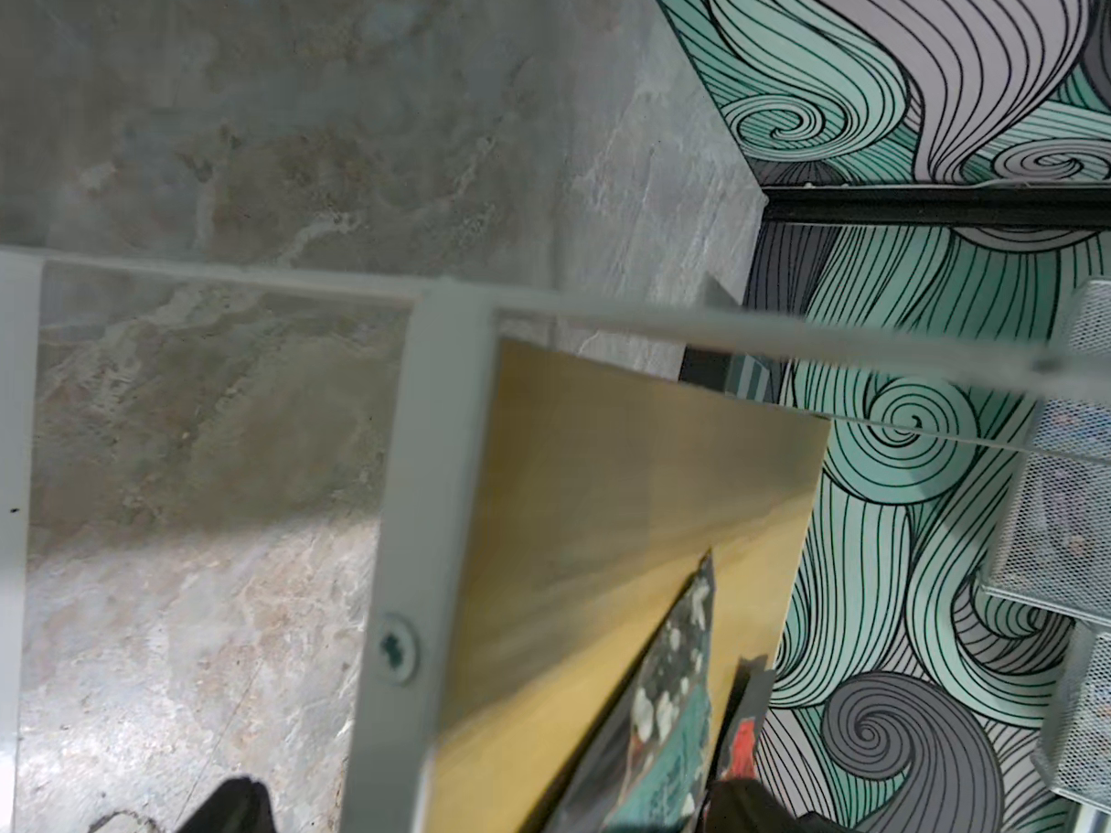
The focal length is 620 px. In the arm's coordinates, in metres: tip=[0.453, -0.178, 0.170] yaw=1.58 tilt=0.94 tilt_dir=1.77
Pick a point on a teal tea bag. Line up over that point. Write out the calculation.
Teal tea bag: at (668, 737)
Spot straight below the gripper: (491, 809)
Offset right in the image ≈ 0.060 m
Offset up in the image ≈ -0.026 m (measured in the arm's xy plane; from this camera angle, the point appears above the landing spot)
Image right, in the arm's axes = (cos(yaw), sin(yaw)) = (cos(1.58), sin(1.58)) = (-0.009, 1.000)
Image up, in the arm's axes = (-sin(yaw), cos(yaw)) = (-1.000, -0.009)
Move = offset right * image right + offset up * image up = 0.060 * (-0.009, 1.000) + (-0.026) * (-1.000, -0.009) = (0.025, 0.060) m
Goal = tip + move = (0.453, -0.178) + (0.025, 0.060) = (0.478, -0.118) m
Length of the move = sqrt(0.025^2 + 0.060^2) = 0.065 m
Already lined up (within 0.02 m)? 0.065 >= 0.02, so no
